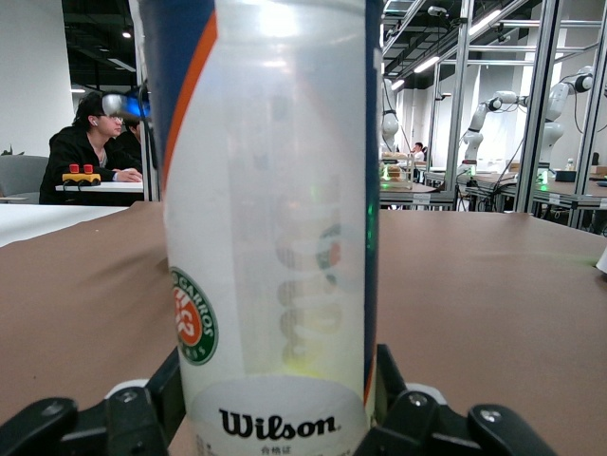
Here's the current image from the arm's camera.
What's the z-distance of the spot at <19, 321> from the camera? Tell me briefly.
Somewhere near 36.2 cm.

Between the spot at <574, 338> and the spot at <211, 174>, which is at greater depth? Answer in a sentence.
My answer is the spot at <574, 338>.

Less than 130 cm between the lens and the spot at <121, 190>? (yes/no)
No.

need distance the spot at <19, 321> to the spot at <542, 291>
Tell me briefly.
Approximately 59.9 cm.

Is the spot at <275, 404> at less than 24 cm from the camera? (yes/no)
Yes.

